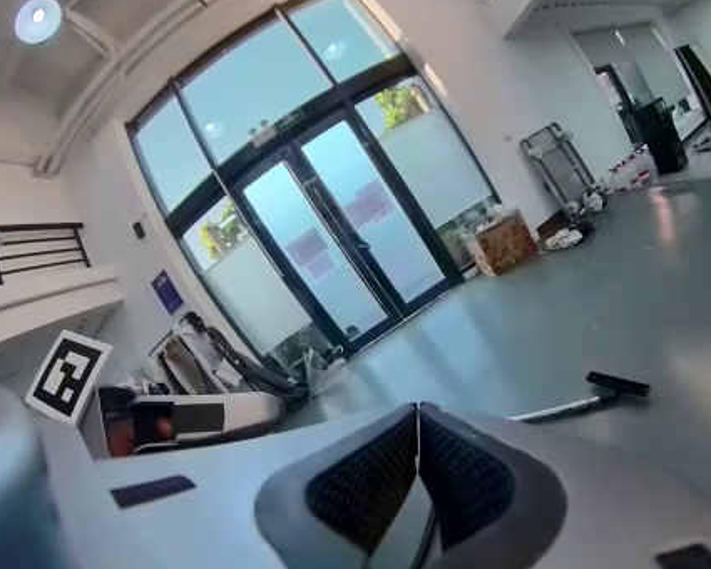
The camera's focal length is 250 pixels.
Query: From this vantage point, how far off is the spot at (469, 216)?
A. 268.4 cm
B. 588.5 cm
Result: A.
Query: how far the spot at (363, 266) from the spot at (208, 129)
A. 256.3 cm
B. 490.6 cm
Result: A.
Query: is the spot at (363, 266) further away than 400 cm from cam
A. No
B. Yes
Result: A.
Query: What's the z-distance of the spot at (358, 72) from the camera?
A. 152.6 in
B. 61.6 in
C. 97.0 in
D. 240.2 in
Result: C.
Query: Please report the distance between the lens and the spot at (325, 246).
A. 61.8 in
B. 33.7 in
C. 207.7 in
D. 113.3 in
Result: D.
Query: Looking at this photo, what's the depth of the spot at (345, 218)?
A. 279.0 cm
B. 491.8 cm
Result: A.
